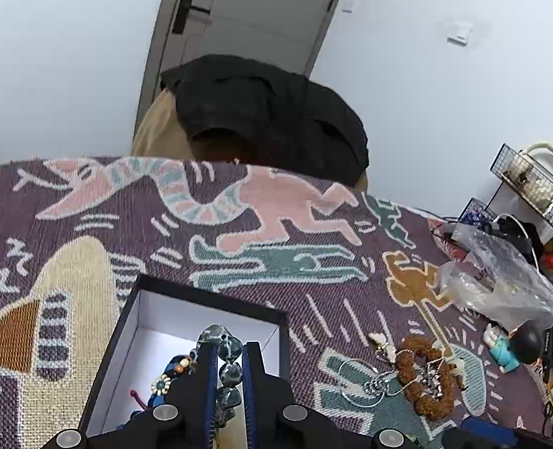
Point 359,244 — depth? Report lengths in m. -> Close to 0.450 m.
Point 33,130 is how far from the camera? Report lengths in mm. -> That's 1172 mm.
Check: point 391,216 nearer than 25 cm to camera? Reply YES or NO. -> NO
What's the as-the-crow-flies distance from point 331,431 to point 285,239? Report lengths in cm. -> Somewhere around 32.1 cm.
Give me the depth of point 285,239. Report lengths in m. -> The camera is 0.386 m from point 285,239.
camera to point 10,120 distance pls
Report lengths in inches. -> Its depth is about 42.0 in.
